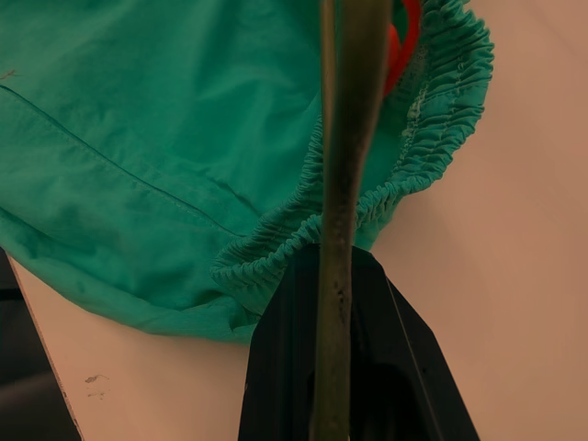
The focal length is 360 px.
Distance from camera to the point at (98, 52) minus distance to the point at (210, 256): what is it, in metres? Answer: 0.026
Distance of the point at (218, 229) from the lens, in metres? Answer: 0.132
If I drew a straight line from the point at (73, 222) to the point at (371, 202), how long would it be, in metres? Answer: 0.103
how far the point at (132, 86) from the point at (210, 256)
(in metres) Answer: 0.084
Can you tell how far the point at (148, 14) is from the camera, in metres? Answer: 0.160
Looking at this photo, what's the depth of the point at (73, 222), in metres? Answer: 0.127
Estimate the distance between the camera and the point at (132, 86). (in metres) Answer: 0.153
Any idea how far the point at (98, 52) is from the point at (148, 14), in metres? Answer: 0.029
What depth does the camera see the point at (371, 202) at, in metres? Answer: 0.096
